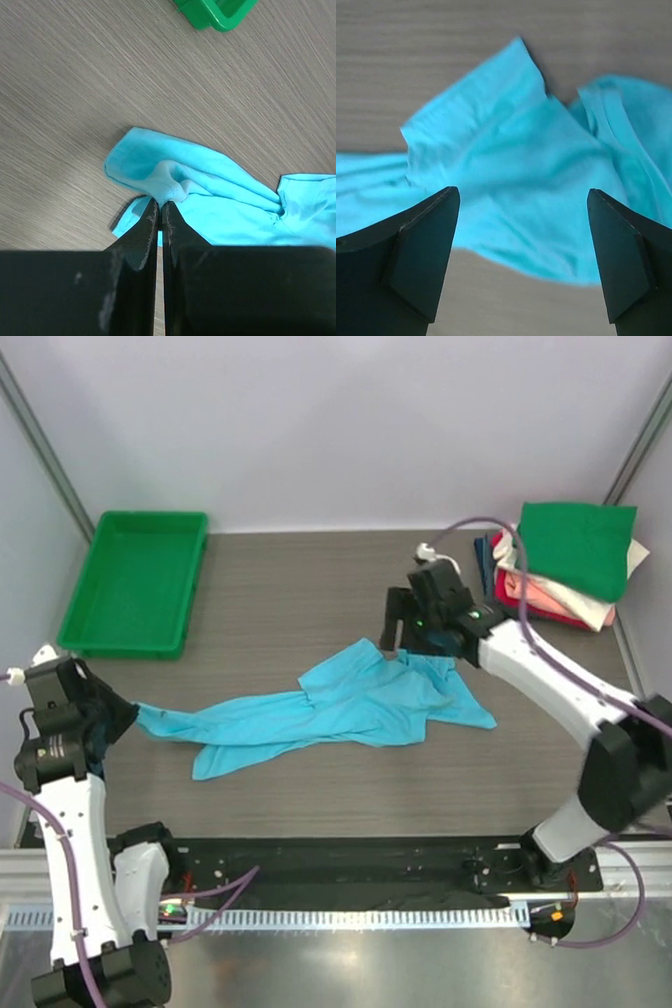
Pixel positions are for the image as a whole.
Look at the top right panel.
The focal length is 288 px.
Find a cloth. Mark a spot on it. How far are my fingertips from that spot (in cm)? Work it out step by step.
Where the fingertips would meet: pixel (521, 194), depth ≈ 14.9 cm
Cloth: pixel (533, 175), depth ≈ 27.6 cm
Forward = object depth - fingertip depth = 27.6 - 14.9 = 12.7 cm
Right of the fingertips ≈ 1.0 cm
Down from the fingertips ≈ -0.3 cm
Straight-line distance = √(forward² + right² + down²) = √(12.7² + 1.0² + (-0.3)²) = 12.7 cm
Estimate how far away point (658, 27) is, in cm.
24.0
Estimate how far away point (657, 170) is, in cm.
23.6
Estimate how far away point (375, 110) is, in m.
0.331
